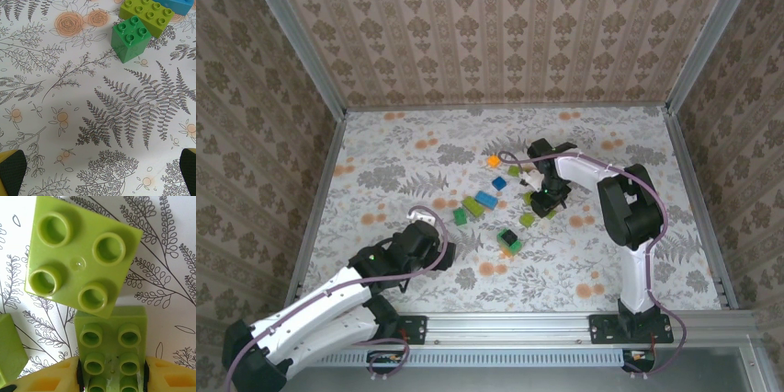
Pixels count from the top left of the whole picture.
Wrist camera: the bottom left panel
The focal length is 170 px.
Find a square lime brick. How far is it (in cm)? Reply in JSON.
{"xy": [81, 261], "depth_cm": 5.3}
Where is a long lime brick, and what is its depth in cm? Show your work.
Pixel: (111, 357)
Edges: (79, 355), (145, 355)
Apparent size = 145 - 79 = 66 px
Actual size ≈ 3.2 cm
Distance from the camera = focal length × actual size / apparent size = 170 × 3.2 / 66 = 8.2 cm
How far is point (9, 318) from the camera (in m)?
0.084
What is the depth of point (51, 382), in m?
0.072
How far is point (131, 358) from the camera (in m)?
0.077
